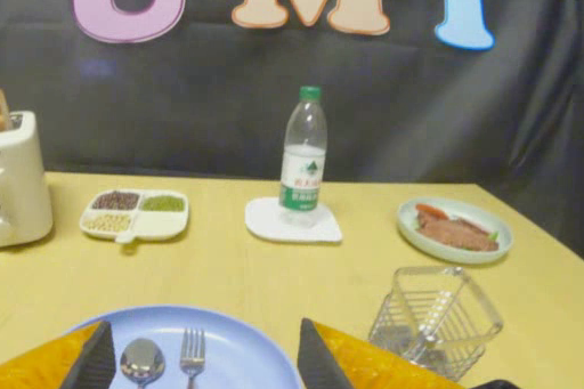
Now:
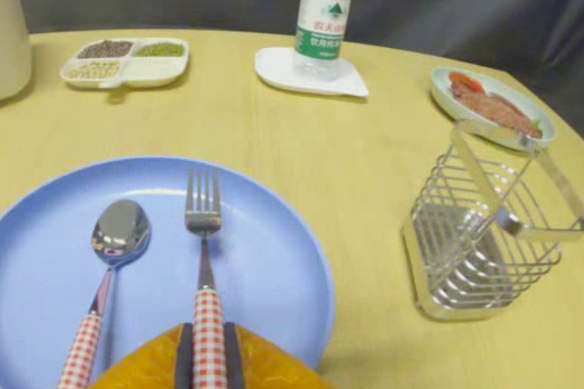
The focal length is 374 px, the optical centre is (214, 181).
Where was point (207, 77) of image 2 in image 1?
[204, 230]
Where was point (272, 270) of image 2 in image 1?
out of view
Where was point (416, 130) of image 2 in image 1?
[383, 265]
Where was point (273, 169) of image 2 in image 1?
[260, 312]
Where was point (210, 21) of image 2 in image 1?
[205, 165]
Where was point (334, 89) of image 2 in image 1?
[312, 236]
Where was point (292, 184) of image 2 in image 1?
[276, 323]
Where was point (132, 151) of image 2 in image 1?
[146, 297]
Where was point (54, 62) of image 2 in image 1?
[71, 207]
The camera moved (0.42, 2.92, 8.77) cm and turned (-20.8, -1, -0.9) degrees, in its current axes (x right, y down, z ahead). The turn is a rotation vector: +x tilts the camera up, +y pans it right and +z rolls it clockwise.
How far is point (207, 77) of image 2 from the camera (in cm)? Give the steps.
Same point in image 1: (204, 230)
Lens distortion: too large to triangulate
Depth by eye: about 45.8 cm
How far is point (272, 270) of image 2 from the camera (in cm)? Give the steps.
Same point in image 1: out of view, so can't triangulate
Depth by eye: about 22.0 cm
